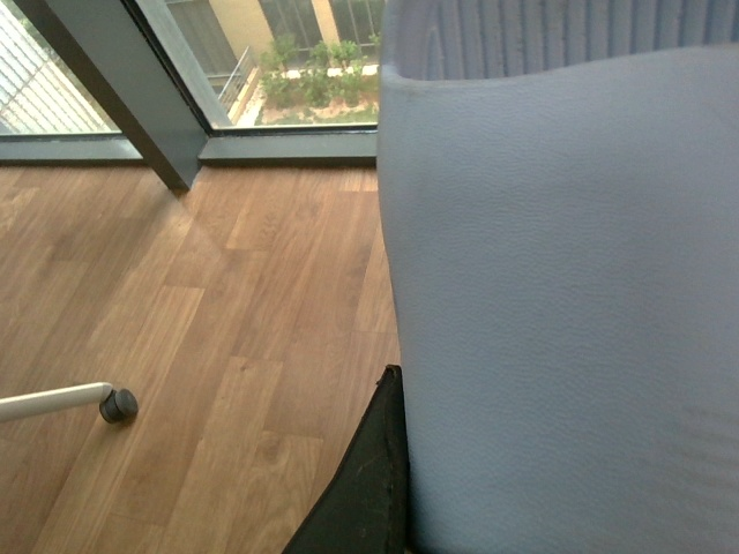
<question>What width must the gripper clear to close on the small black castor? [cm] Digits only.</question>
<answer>5.9</answer>
